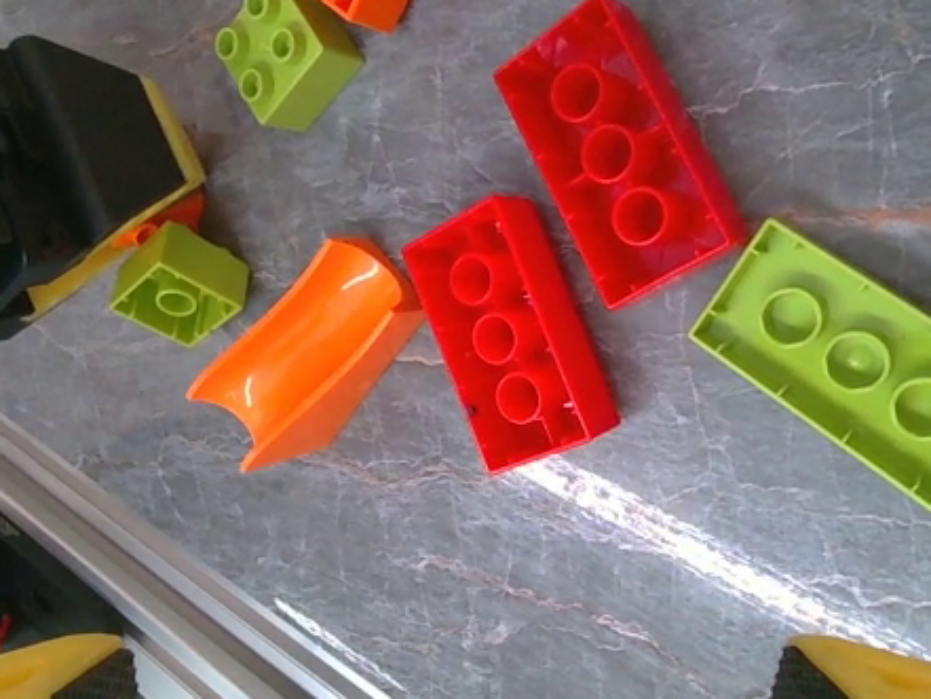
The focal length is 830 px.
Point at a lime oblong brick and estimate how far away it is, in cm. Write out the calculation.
Position in the image: (868, 366)
Opposite edges: (827, 436), (913, 308)
Apparent size = sqrt((913 - 827)^2 + (436 - 308)^2) = 154 px
Physical size: about 3.1 cm
Distance from the camera = focal length * physical size / apparent size = 830 * 3.1 / 154 = 16.7 cm
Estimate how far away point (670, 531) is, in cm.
21.0
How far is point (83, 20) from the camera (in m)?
0.313
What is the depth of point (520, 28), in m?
0.215
